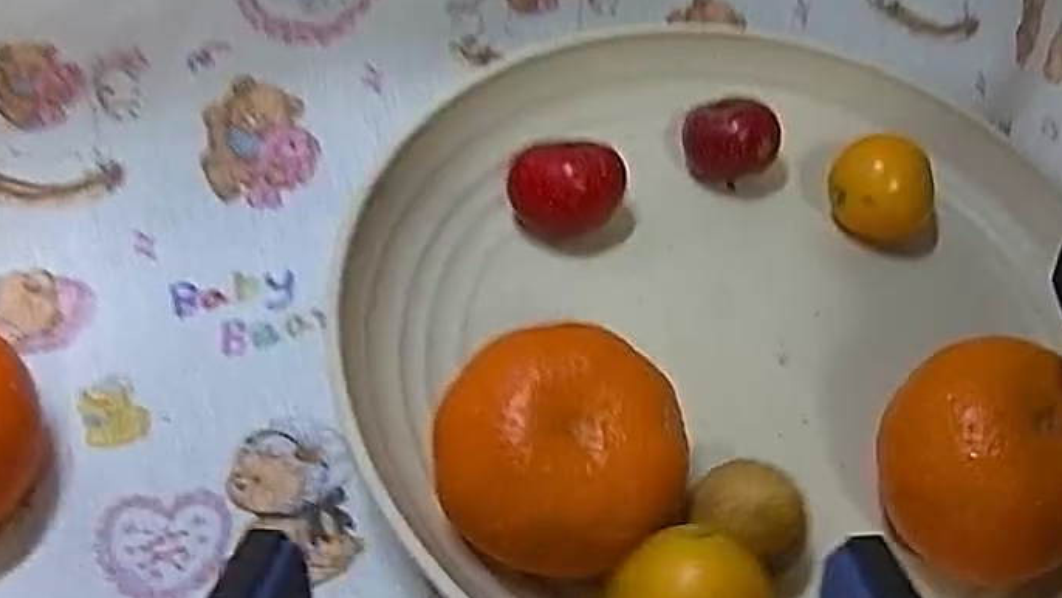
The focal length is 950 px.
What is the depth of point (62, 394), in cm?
19.6
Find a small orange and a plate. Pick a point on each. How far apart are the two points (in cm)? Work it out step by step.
Small orange: pixel (558, 429), depth: about 16.0 cm
Plate: pixel (781, 332), depth: about 22.2 cm
Offset in the image plane: about 5.5 cm
Depth offset = 22.2 - 16.0 = 6.2 cm
Straight-line distance = sqrt(offset in the image plane^2 + depth offset^2) = sqrt(5.5^2 + 6.2^2) = 8.3 cm
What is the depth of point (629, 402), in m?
0.164
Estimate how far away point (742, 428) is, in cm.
20.4
